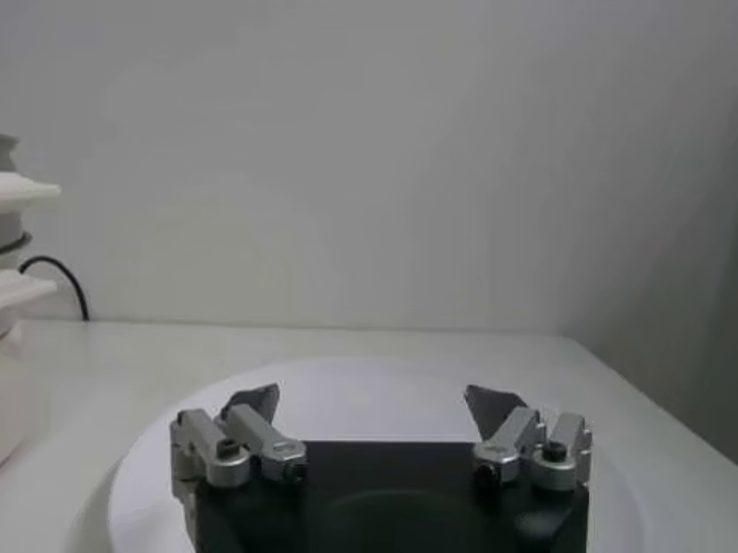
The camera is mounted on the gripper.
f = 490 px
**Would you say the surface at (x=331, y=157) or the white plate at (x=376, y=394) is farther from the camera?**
The surface at (x=331, y=157).

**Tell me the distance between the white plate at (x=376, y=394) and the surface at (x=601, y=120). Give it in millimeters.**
416 millimeters.

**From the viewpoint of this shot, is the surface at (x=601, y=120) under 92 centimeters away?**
Yes.

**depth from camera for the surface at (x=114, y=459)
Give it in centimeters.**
34.4 centimeters.

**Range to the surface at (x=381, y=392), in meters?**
0.437 meters.

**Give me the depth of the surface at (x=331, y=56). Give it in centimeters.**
55.9 centimeters.

